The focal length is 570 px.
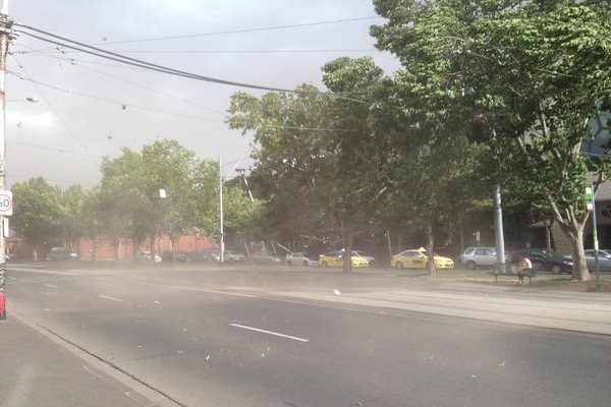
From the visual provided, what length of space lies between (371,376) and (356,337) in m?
2.89

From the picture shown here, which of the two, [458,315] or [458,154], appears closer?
[458,315]

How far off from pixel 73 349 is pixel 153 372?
2.37m

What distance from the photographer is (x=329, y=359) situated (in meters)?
8.17

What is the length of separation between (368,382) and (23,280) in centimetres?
2712

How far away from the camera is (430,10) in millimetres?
19828

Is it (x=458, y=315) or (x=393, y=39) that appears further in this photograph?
(x=393, y=39)

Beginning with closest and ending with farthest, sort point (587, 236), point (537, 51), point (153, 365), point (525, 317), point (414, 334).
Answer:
point (153, 365) → point (414, 334) → point (525, 317) → point (537, 51) → point (587, 236)

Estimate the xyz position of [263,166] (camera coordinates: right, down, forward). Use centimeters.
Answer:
(-244, -215, 3303)

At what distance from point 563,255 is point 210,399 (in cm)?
3023

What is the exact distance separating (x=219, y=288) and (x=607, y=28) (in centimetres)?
1539

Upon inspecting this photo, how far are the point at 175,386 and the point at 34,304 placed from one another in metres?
11.9

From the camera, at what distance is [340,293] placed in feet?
62.8

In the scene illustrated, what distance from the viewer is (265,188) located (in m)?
34.7

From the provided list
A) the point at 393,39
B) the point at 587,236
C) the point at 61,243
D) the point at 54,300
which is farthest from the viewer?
the point at 61,243

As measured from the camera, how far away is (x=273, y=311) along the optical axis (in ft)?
45.8

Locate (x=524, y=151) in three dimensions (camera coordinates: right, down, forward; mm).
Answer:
(8369, -2000, 21797)

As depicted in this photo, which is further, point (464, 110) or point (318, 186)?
point (318, 186)

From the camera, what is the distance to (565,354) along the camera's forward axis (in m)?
8.24

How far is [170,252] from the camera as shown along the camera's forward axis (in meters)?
57.7

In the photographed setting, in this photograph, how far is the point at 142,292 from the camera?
20.4 m

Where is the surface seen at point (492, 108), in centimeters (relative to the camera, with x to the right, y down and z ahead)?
(604, -308, 1847)

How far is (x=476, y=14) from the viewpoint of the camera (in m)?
21.2
